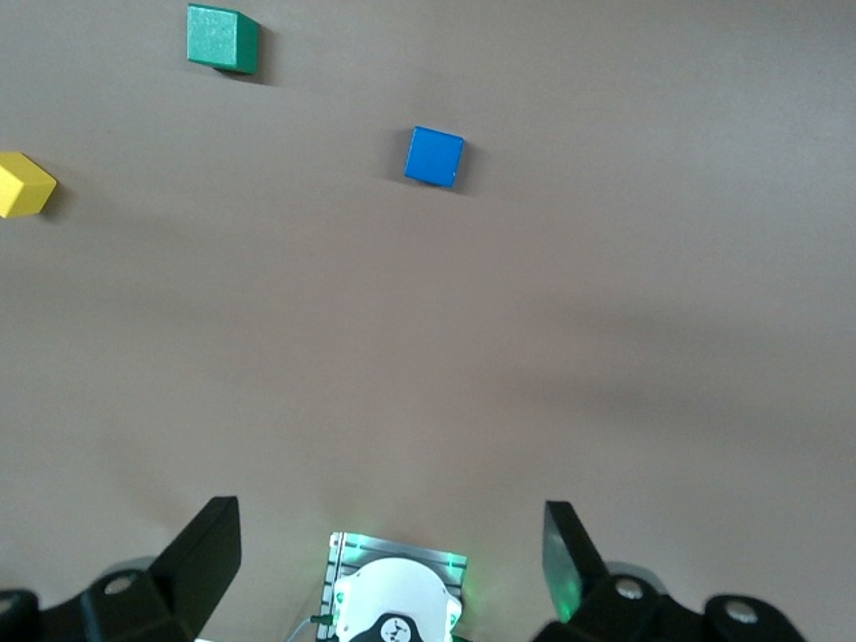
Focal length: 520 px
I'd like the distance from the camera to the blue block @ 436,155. The camera is 510 mm from the blue block @ 436,155.
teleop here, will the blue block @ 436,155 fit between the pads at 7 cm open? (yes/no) Yes
